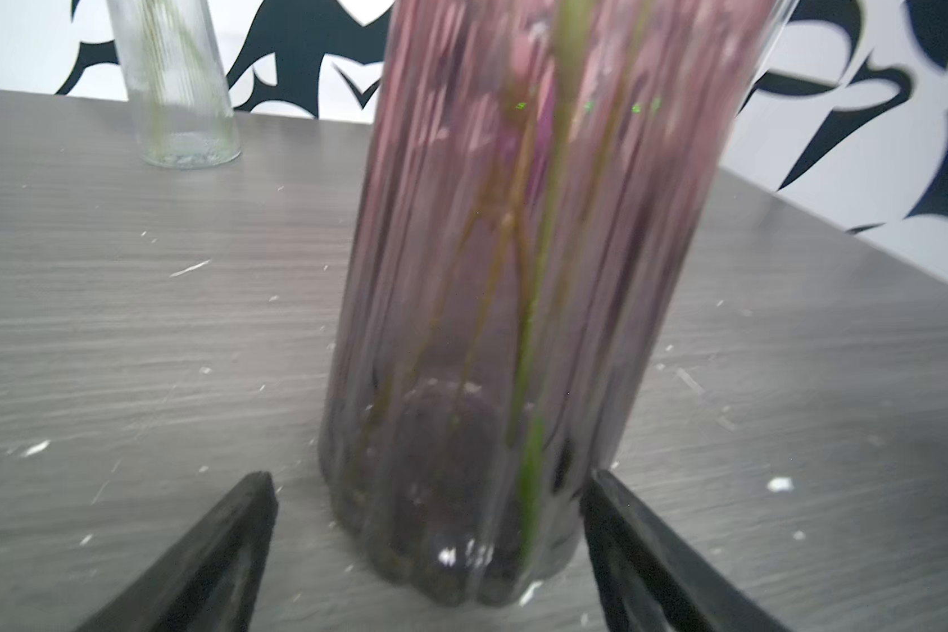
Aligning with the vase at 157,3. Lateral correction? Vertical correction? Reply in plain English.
About 20.8 cm left and 13.7 cm up.
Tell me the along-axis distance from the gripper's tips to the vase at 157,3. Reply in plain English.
It's 30.1 cm.
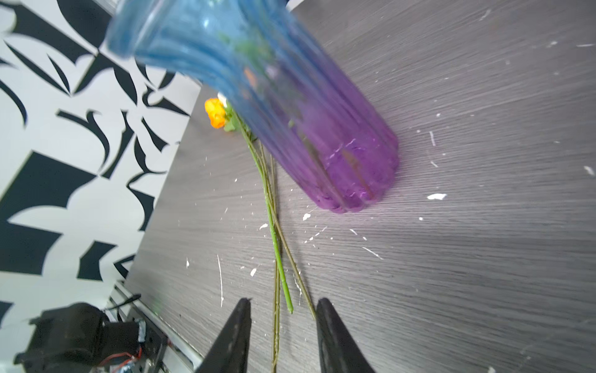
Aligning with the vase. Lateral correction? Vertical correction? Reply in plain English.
About 2.1 cm left and 10.1 cm up.
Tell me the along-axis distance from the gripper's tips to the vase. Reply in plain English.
It's 6.1 cm.
